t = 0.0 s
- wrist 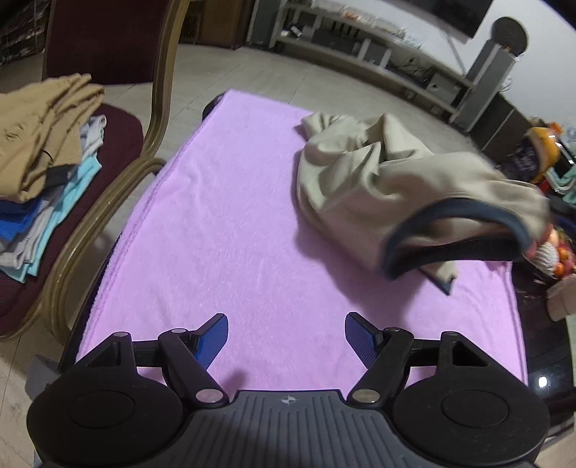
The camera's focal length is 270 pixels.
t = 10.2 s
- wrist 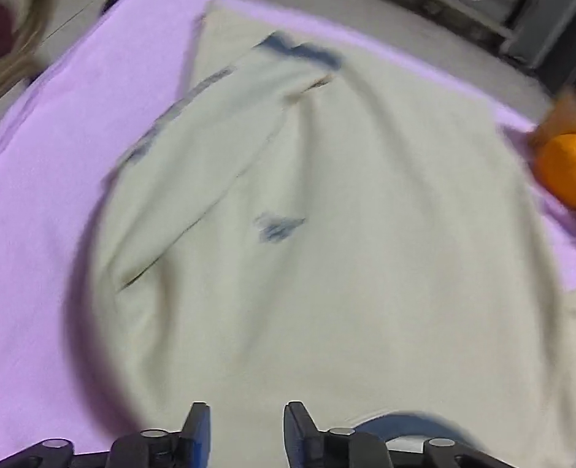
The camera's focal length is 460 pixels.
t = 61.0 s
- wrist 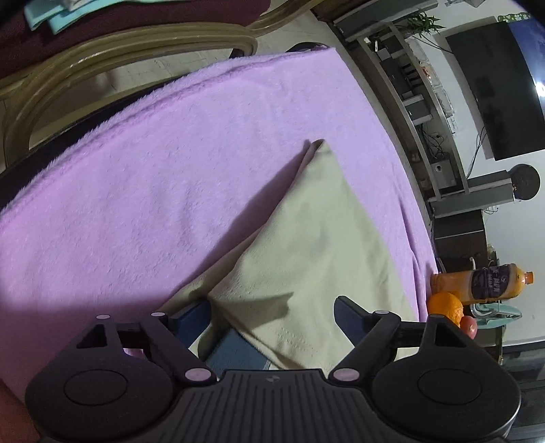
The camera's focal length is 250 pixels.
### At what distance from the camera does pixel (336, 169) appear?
Roughly 26.9 centimetres.

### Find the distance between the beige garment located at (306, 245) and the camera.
Roughly 20.3 centimetres.

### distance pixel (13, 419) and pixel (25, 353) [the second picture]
Roughly 3.7 centimetres.

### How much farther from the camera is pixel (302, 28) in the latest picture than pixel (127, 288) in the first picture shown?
93.7 centimetres.

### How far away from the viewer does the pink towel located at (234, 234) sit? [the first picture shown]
Roughly 30.4 centimetres.

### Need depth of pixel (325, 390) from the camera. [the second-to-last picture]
Roughly 24.6 centimetres.

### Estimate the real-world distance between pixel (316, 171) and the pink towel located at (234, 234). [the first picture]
Roughly 15.1 centimetres.

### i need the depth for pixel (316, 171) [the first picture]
Roughly 36.5 centimetres.

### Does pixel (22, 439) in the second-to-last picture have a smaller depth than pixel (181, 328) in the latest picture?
Nope.

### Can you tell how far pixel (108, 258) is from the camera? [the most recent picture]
Roughly 11.7 centimetres.

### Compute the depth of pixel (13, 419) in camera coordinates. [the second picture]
Roughly 18.0 centimetres.

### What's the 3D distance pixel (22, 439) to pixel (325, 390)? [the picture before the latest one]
Roughly 16.5 centimetres.

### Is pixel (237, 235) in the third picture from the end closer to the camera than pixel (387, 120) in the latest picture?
Yep.

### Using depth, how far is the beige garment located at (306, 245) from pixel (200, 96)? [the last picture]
Roughly 14.8 centimetres.

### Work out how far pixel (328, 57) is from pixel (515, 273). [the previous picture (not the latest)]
Roughly 30.8 centimetres.

